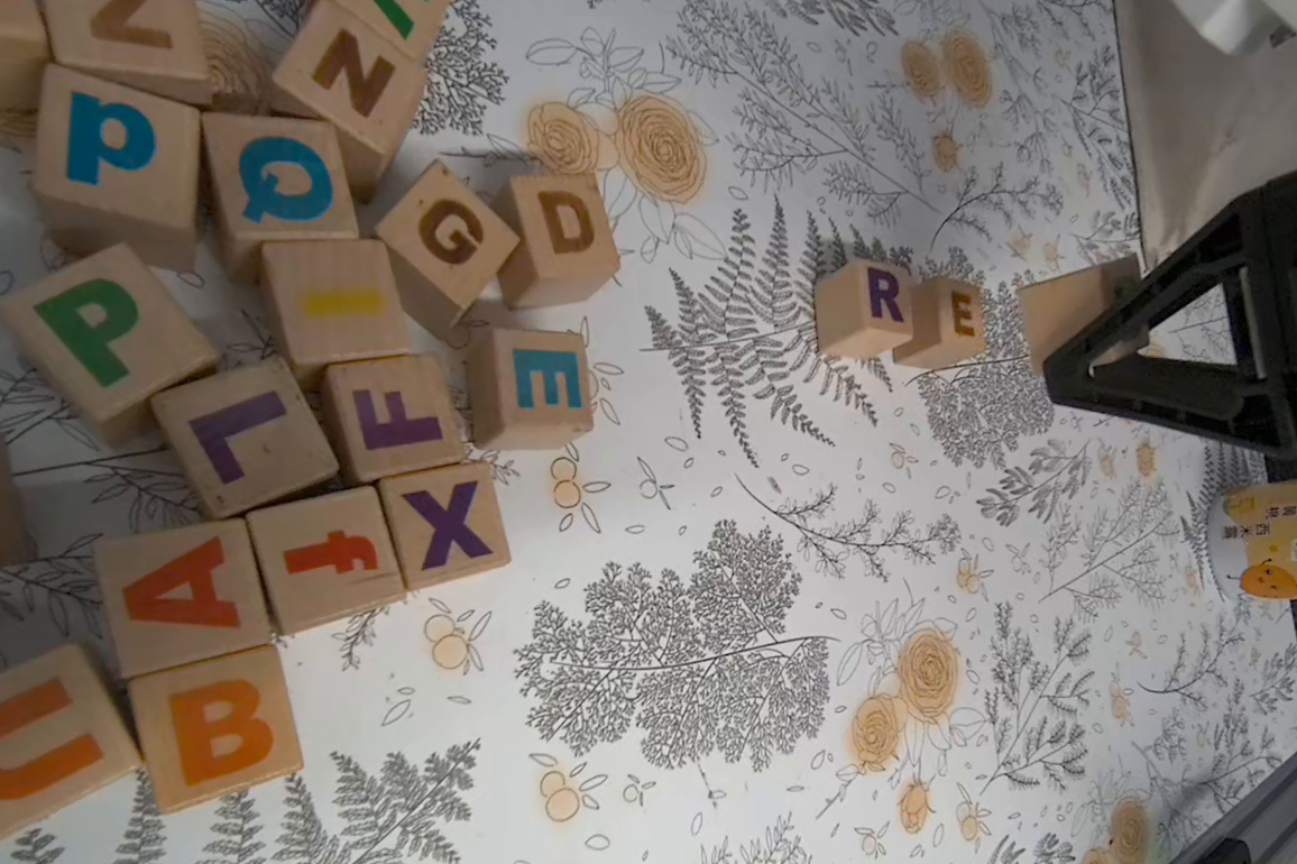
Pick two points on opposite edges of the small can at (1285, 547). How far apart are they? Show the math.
Real span ≈ 7.0 cm
Edge pixels: (1277, 483), (1293, 599)
Apparent span = √((1293 − 1277)² + (599 − 483)²) = 117 px
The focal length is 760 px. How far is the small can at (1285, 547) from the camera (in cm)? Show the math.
Distance = focal length × real span / apparent span = 760 × 7.0 / 117 = 45.5 cm
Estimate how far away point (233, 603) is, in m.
0.18
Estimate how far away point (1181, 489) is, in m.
0.50
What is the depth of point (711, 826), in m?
0.28
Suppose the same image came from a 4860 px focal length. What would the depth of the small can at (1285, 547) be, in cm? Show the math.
Distance = focal length × real span / apparent span = 4860 × 7.0 / 117 = 290.8 cm
